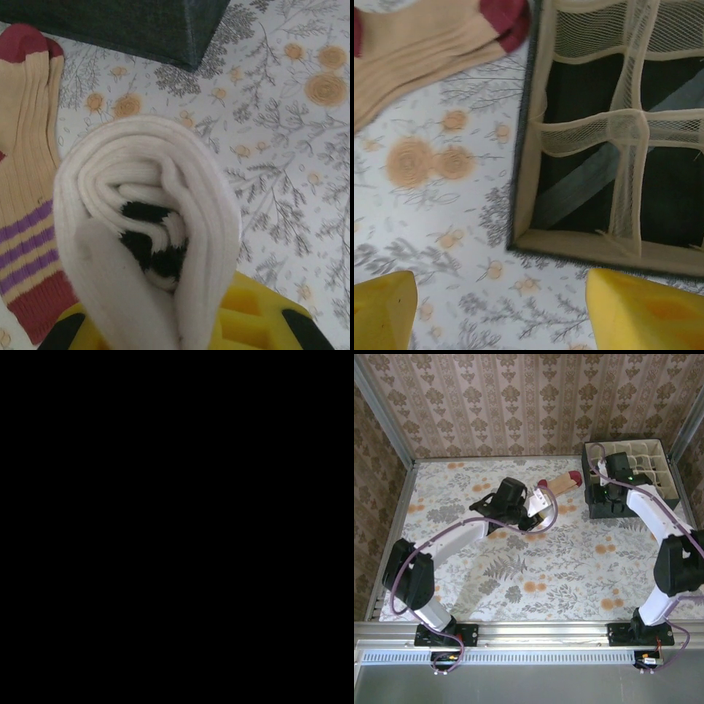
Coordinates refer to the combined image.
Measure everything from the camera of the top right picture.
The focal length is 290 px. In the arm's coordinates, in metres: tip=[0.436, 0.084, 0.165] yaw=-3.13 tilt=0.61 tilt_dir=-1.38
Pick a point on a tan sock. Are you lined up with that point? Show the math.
Tan sock: at (401, 59)
Where the gripper would land if it went straight down: (521, 244)
Gap right in the image ≈ -0.103 m
Gap up in the image ≈ 0.167 m
Image right, in the arm's axes = (cos(yaw), sin(yaw)) = (cos(-3.13), sin(-3.13)) = (-1.000, -0.012)
Image up, in the arm's axes = (-sin(yaw), cos(yaw)) = (0.012, -1.000)
Move = gap right × image right + gap up × image up = -0.103 × (-1.000, -0.012) + 0.167 × (0.012, -1.000) = (0.105, -0.166) m
New position = tip + move = (0.436, 0.084) + (0.105, -0.166) = (0.541, -0.082) m
Distance to move = √(0.105² + (-0.166)²) = 0.196 m
Lined up (within 0.02 m)? 0.196 ≥ 0.02, so no
